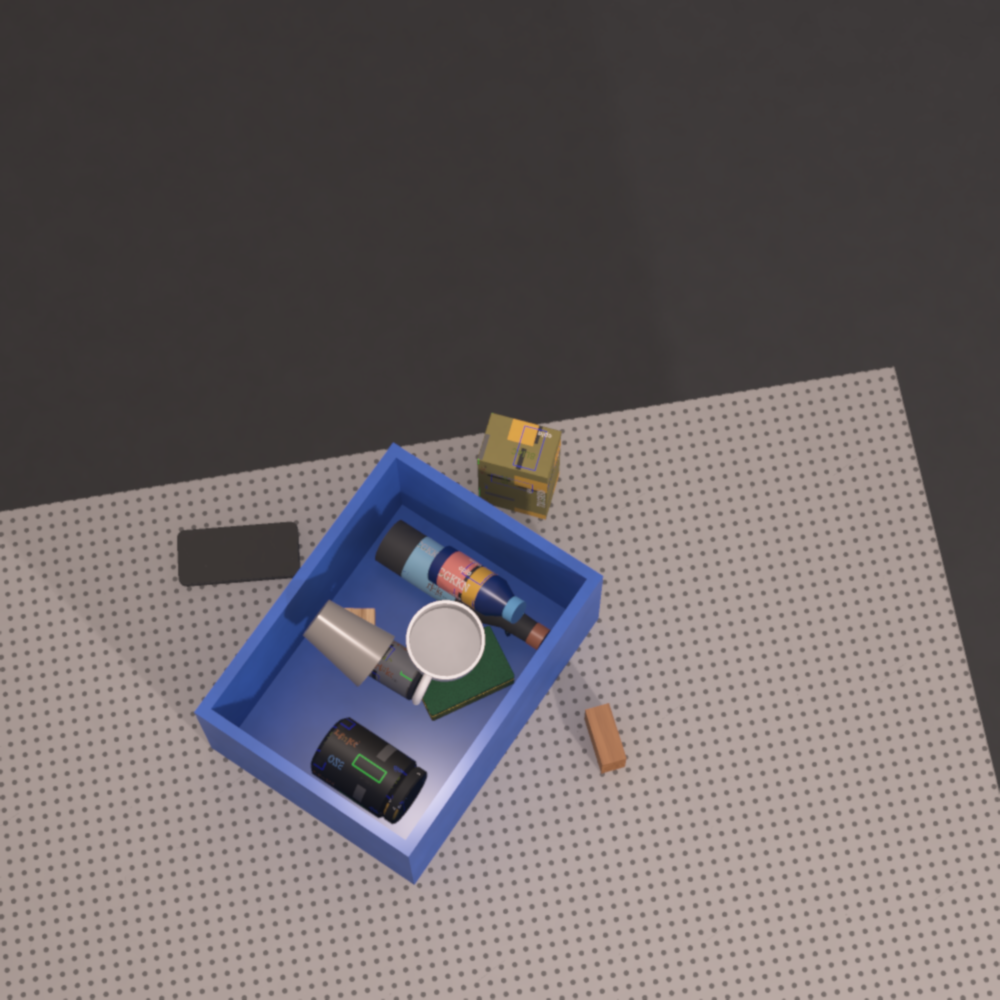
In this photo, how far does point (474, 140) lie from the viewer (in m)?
3.928

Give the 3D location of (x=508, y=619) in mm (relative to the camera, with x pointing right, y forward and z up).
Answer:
(10, 2858, -142)

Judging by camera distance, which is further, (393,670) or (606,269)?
(606,269)

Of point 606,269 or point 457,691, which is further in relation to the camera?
point 606,269

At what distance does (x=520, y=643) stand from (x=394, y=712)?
17.7cm

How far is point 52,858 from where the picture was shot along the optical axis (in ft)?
9.448

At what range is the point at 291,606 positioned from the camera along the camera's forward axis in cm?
282.8

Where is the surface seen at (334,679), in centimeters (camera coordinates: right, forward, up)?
(-20.3, 295.0, -22.0)

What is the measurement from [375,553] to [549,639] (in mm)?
316

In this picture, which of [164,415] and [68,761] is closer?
[68,761]

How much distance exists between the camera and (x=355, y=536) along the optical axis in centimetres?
290.9

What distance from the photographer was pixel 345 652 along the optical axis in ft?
9.107

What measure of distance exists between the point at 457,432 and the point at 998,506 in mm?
843

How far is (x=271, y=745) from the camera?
9.587 feet

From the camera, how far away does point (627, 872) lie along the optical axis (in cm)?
287.1

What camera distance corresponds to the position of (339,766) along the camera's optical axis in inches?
111.65

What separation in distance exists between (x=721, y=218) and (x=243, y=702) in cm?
138.5
